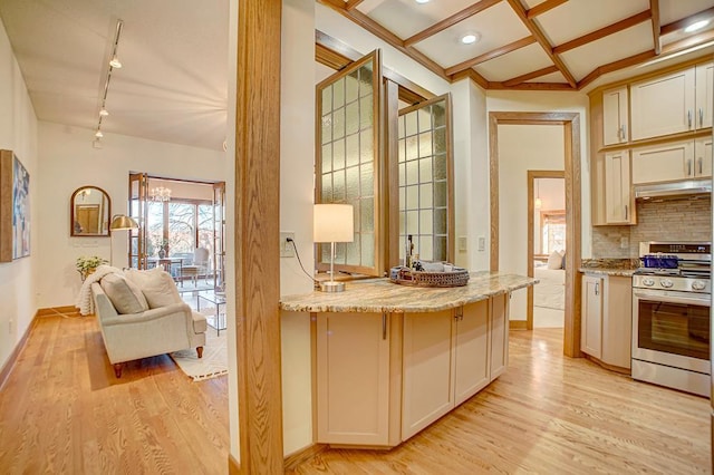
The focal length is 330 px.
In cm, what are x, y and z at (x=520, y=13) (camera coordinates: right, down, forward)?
(116, -159, 236)

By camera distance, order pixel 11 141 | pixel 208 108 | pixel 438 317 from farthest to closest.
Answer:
pixel 208 108
pixel 11 141
pixel 438 317

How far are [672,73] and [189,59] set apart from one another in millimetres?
4601

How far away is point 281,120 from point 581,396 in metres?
3.00

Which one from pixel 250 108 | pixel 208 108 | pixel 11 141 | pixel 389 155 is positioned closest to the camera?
pixel 250 108

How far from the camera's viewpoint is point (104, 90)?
406cm

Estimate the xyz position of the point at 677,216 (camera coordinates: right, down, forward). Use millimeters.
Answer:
(3055, -197, 3156)

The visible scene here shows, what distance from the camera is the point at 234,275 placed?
1.62 metres

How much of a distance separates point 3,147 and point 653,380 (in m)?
5.94

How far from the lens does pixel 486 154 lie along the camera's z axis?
3.49 m

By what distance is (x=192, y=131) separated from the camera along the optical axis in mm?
5684

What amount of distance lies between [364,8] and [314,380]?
2535 millimetres

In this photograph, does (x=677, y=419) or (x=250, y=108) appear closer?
(x=250, y=108)

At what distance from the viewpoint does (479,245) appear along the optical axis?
334 cm

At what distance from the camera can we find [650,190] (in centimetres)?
311

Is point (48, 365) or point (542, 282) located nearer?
point (48, 365)

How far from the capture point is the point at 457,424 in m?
2.21

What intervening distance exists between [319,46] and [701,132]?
3.30 metres

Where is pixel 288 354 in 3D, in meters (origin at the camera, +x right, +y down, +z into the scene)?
(-0.37, 0.62, 1.77)

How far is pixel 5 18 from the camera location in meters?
2.72

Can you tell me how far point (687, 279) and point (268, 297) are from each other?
324 cm

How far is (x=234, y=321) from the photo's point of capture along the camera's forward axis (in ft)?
5.42

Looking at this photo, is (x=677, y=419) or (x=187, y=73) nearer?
(x=677, y=419)
